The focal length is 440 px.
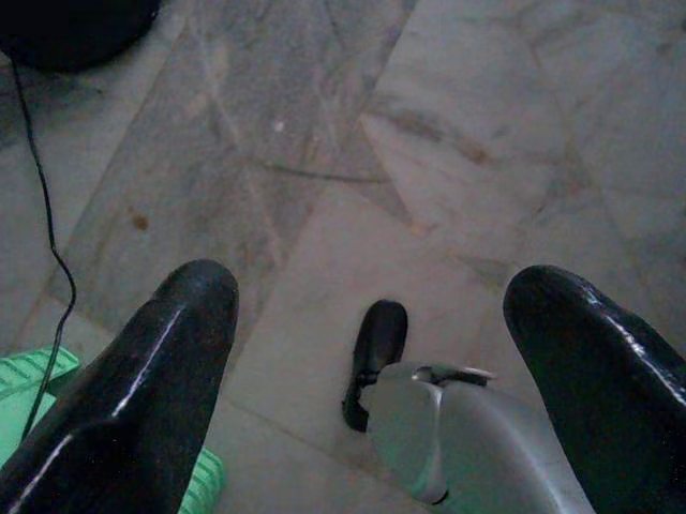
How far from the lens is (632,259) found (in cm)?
70.2

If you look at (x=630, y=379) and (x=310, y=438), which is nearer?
(x=630, y=379)

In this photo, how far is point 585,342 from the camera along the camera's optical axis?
0.077m

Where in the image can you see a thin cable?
(50, 231)

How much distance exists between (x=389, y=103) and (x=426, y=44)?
0.117m

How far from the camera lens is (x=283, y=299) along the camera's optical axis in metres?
0.691

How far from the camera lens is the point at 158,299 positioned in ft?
0.265

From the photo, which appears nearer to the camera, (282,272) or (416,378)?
(416,378)

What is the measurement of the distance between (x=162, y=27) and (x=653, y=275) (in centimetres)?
89.5

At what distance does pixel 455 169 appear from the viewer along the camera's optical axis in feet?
2.309

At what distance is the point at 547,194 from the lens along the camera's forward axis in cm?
70.4

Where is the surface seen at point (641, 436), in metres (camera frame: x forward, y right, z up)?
(0.064, 0.043, -0.026)

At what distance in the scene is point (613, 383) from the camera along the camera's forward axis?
6.8 cm

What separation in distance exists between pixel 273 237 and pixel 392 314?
0.728 feet

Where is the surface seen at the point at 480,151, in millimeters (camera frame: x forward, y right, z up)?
(706, 216, 169)

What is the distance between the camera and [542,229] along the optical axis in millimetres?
700

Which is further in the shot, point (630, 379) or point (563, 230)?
point (563, 230)

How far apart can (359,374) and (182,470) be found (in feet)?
1.958
